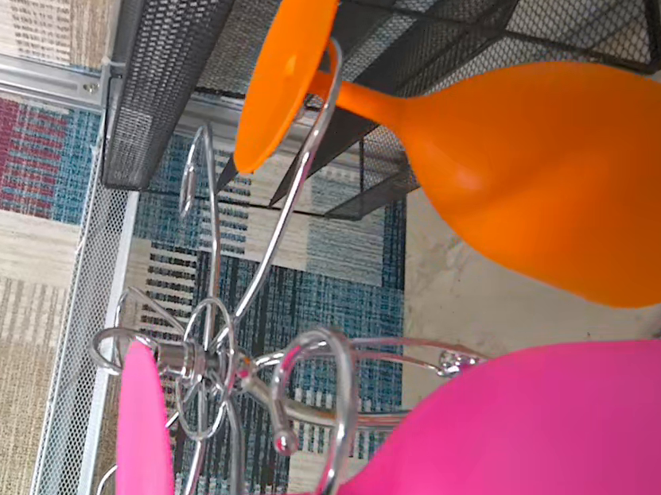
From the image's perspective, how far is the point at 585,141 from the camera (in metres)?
0.221

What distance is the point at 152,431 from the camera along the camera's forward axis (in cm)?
9.5

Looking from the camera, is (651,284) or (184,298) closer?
(651,284)

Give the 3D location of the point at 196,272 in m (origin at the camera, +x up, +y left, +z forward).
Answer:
(-0.029, 0.167, 0.652)

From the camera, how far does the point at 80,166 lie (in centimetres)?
61.6

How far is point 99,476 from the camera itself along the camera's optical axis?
535mm

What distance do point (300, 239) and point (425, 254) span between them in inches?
6.05

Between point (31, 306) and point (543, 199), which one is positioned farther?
point (31, 306)

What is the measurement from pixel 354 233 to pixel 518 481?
2.107ft

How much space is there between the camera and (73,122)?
0.623 meters

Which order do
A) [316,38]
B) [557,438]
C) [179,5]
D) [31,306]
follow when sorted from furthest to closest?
[31,306]
[179,5]
[316,38]
[557,438]

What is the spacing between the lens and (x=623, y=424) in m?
0.135

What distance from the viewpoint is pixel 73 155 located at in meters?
0.615

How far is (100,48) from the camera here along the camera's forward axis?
56.9 centimetres

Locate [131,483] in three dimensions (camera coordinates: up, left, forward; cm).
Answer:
(-4.6, 4.1, 10.4)

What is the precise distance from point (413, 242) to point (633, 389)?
56.4cm

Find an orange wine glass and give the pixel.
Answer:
(572, 182)

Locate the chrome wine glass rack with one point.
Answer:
[206,365]

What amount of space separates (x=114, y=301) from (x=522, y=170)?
46.8cm
